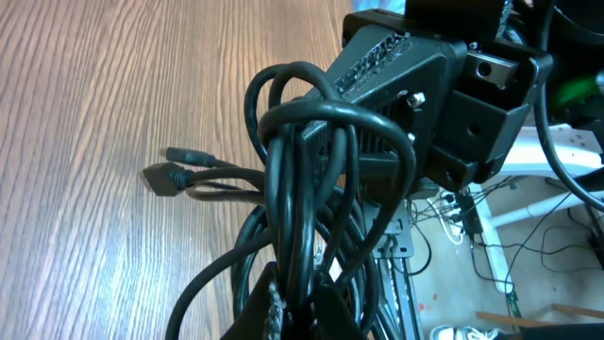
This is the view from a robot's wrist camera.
[request] What's the camera's distance to the surface at 562,212? Roughly is fine.
[reply] 180 centimetres
[request] What's the camera's distance to the surface at 21,199? Roughly is fine.
[reply] 33 centimetres
[request] What's the camera's distance to the surface at 45,320? Roughly is fine.
[reply] 30 centimetres
[request] What's the camera's distance to the surface at 117,44? Roughly is fine.
[reply] 44 centimetres
[request] What's the camera's distance to the surface at 251,65? Roughly is fine.
[reply] 50 centimetres
[request] What's the camera's distance to the surface at 234,119? Roughly is fine.
[reply] 45 centimetres
[request] Estimate the distance from the camera to the surface at 540,229. Roughly is fine.
[reply] 168 centimetres
